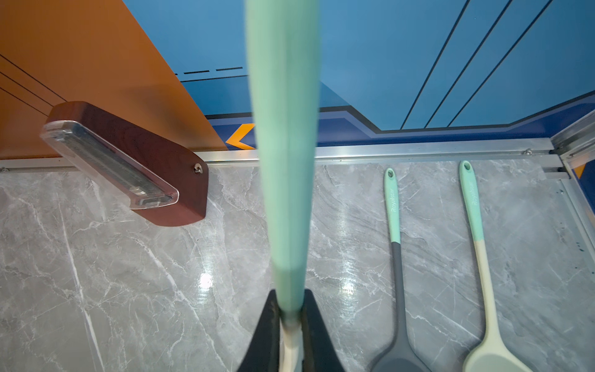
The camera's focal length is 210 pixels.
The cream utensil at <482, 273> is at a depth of 26.3 cm.
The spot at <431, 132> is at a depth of 35.6 cm.
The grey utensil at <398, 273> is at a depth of 27.8 cm.
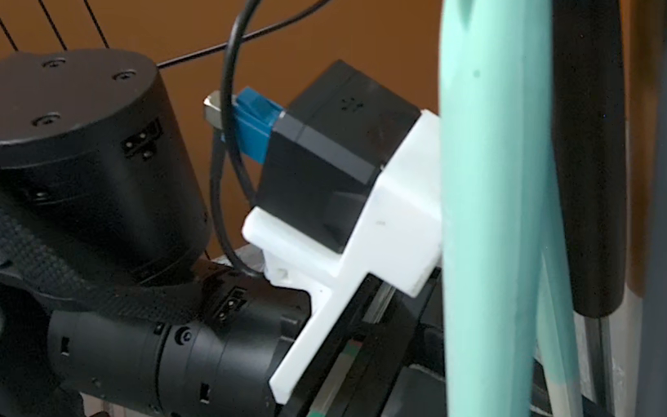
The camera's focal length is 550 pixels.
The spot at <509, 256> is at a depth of 6.1 cm.
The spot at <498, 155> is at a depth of 5.9 cm.
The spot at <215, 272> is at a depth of 22.5 cm.
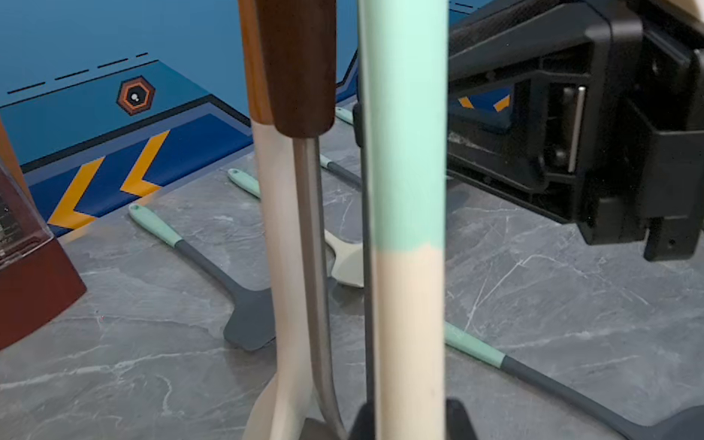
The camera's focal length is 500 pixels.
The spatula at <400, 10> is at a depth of 6.0 cm.
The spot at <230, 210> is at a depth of 63.5 cm.
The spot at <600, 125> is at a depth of 13.9 cm.
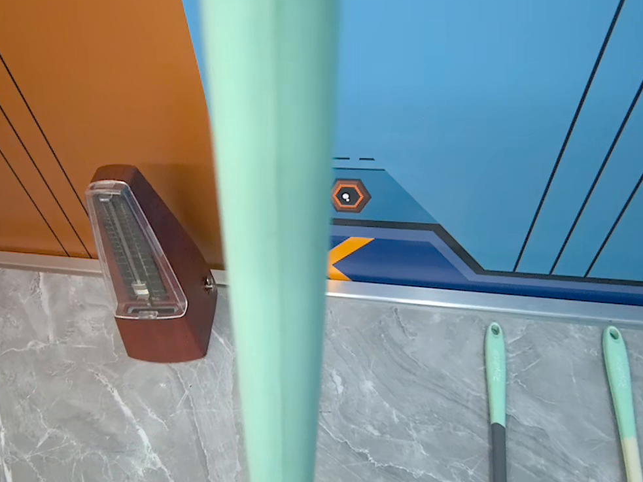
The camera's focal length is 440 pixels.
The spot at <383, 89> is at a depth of 39.5 cm.
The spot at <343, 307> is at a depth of 51.6 cm.
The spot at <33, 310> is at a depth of 52.8 cm.
